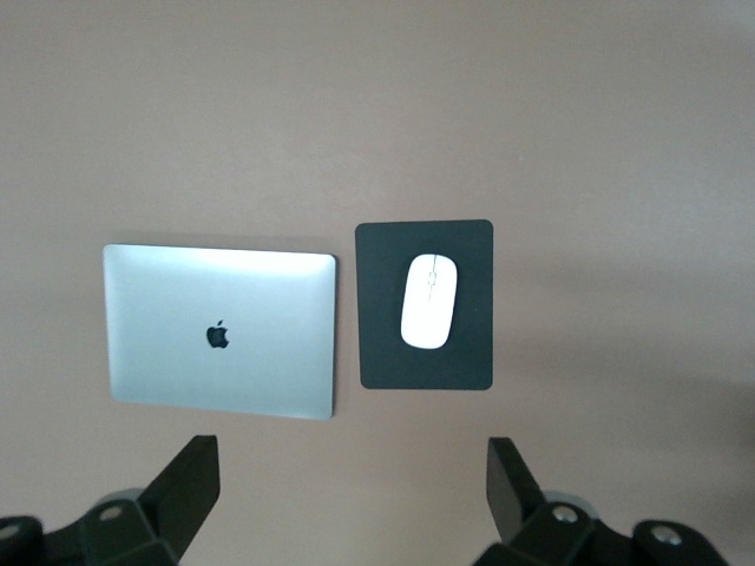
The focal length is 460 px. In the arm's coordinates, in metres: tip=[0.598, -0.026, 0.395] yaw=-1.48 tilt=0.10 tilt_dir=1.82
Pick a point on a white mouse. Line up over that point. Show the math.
White mouse: pixel (431, 280)
Where the gripper would land: (405, 307)
Gap right in the picture ≈ 0.030 m
Gap up in the picture ≈ 0.031 m
Picture right, in the arm's axes = (cos(yaw), sin(yaw)) = (cos(-1.48), sin(-1.48)) = (0.091, -0.996)
Picture up, in the arm's axes = (-sin(yaw), cos(yaw)) = (0.996, 0.091)
Move = gap right * picture right + gap up * picture up = 0.030 * (0.091, -0.996) + 0.031 * (0.996, 0.091) = (0.034, -0.027) m
Goal = tip + move = (0.598, -0.026) + (0.034, -0.027) = (0.632, -0.053) m
Length of the move = sqrt(0.034^2 + (-0.027)^2) = 0.043 m
Lined up already (within 0.02 m)? 0.043 >= 0.02, so no
